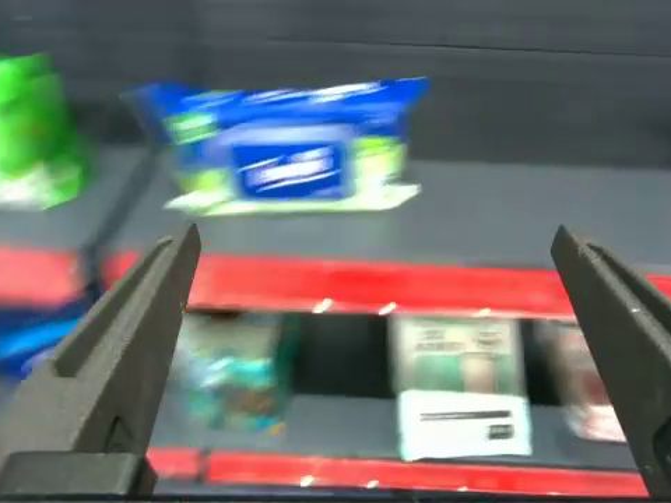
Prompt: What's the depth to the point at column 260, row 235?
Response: Its depth is about 371 mm.

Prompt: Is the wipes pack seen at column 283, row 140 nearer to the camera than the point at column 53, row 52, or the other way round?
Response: The wipes pack seen at column 283, row 140, by the look of it.

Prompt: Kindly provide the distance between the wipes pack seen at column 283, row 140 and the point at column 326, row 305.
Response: Somewhere around 131 mm.

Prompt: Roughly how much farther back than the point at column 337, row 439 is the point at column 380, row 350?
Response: I'd say 105 mm.

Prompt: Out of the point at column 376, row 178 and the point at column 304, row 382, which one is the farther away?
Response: That's the point at column 304, row 382.

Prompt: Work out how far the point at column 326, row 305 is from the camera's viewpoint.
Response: Maybe 365 mm.

